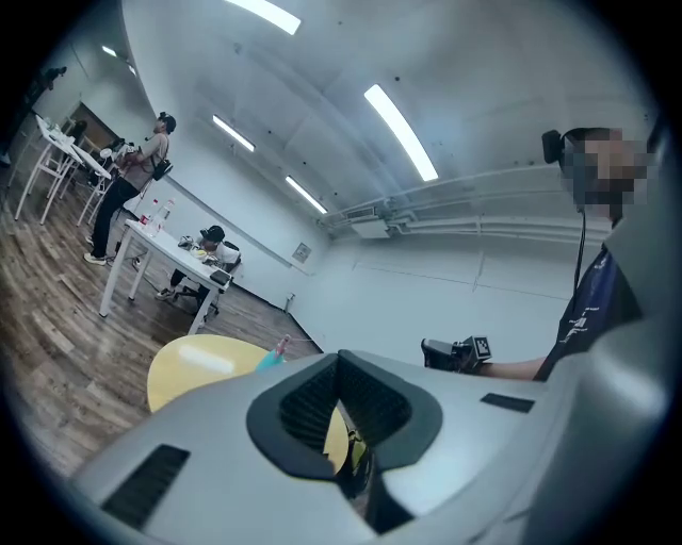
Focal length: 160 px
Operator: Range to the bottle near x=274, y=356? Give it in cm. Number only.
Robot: 47.0
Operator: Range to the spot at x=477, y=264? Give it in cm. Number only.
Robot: 208.2
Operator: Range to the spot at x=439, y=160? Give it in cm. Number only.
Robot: 217.8
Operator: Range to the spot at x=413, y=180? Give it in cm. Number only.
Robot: 271.1
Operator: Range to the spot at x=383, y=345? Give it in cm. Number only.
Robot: 250.8
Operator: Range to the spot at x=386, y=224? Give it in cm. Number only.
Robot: 326.9
